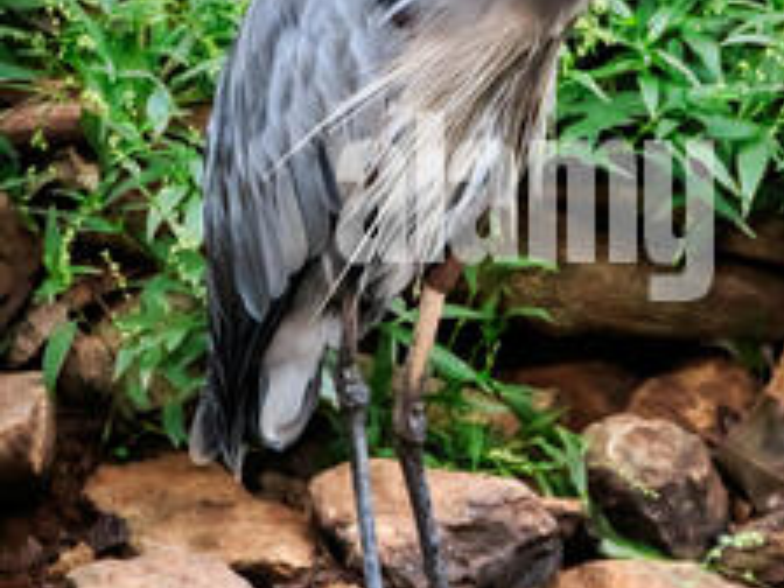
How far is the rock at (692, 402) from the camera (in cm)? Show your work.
Endpoints: (629, 399), (756, 399)
Physical size ≈ 25.2 cm
Size in pixels = 756 - 629 = 127 px
Focal length ≈ 4680 px
Depth = focal length * physical size / size in pixels = 4680 * 25.2 / 127 = 928.6 cm
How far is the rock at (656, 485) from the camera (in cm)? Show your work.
Endpoints: (662, 418), (663, 555)
Physical size ≈ 25.6 cm
Size in pixels = sqrt((663 - 662)^2 + (555 - 418)^2) = 137 px
Depth = focal length * physical size / size in pixels = 4680 * 25.6 / 137 = 874.5 cm
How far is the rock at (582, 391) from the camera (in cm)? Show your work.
Endpoints: (514, 381), (622, 367)
Physical size ≈ 21.8 cm
Size in pixels = sqrt((622 - 514)^2 + (381 - 367)^2) = 109 px
Depth = focal length * physical size / size in pixels = 4680 * 21.8 / 109 = 936.0 cm
